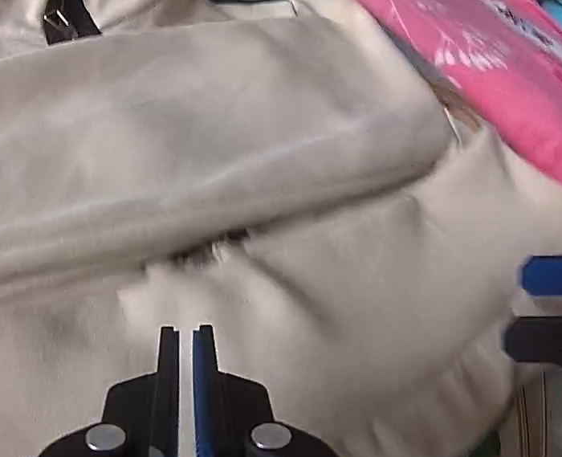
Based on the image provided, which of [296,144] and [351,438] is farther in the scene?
[296,144]

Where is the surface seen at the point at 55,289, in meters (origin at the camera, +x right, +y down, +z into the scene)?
(-0.085, 0.024, 0.173)

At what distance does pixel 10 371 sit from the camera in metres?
0.140

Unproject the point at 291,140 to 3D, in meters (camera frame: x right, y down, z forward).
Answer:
(0.007, -0.049, 0.274)

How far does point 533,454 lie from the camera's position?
19.9cm

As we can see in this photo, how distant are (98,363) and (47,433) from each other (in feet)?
0.107

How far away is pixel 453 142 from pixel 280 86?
0.117m

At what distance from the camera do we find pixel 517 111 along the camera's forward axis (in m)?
0.420

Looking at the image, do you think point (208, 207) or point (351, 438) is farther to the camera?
point (208, 207)

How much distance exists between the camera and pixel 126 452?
7.6 cm

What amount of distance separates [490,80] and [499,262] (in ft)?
0.824

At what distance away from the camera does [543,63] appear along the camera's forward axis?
1.902 ft

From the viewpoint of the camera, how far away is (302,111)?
29.6 cm

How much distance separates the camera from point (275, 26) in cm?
35.9

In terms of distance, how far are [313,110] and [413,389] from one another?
18.0 centimetres

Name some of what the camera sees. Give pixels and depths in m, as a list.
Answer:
- pink blanket (542,48): 0.647 m

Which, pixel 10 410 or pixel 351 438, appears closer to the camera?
pixel 10 410

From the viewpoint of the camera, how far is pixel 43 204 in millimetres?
200
